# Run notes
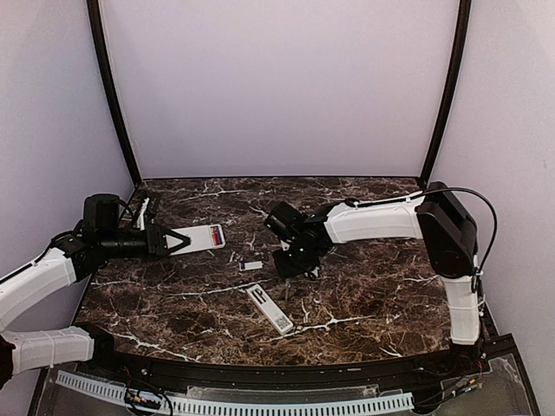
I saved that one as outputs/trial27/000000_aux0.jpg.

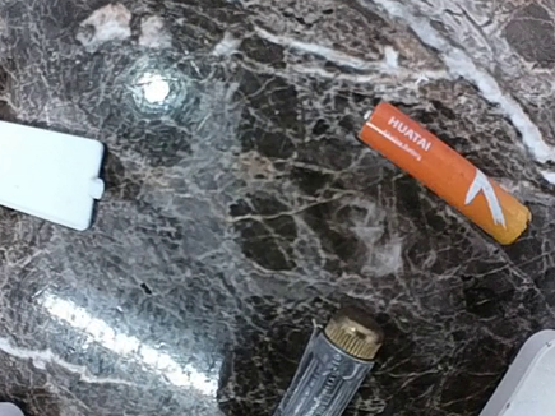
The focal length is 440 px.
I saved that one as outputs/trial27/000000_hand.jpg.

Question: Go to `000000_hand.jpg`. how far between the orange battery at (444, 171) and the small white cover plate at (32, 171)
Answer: ~105 millimetres

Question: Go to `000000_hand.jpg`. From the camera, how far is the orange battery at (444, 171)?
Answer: ~88 millimetres

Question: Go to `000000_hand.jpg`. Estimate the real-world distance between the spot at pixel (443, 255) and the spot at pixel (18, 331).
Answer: ~122 millimetres

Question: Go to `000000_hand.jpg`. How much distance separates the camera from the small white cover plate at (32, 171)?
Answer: ~108 millimetres

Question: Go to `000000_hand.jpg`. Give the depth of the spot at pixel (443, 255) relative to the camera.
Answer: ~98 millimetres

